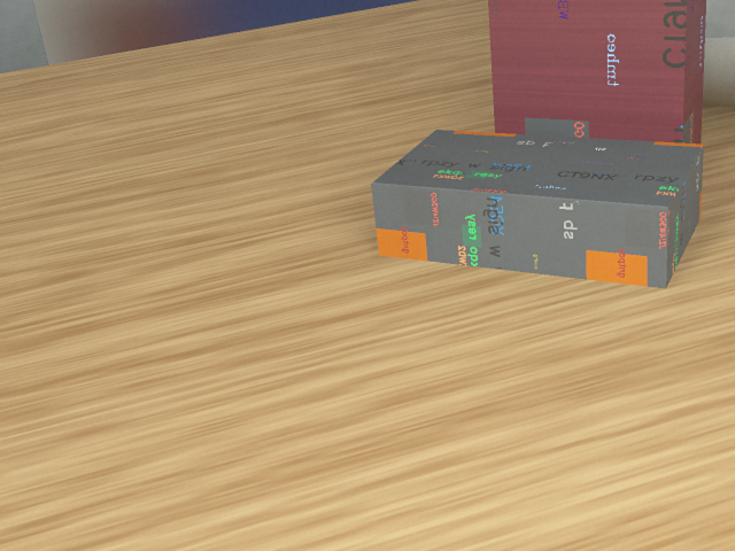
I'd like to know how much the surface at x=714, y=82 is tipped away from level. 40°
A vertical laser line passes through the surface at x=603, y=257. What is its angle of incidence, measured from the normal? 90°
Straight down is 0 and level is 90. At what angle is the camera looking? 64°
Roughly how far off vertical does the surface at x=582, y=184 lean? 90°
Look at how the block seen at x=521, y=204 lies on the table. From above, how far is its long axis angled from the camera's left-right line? 27°
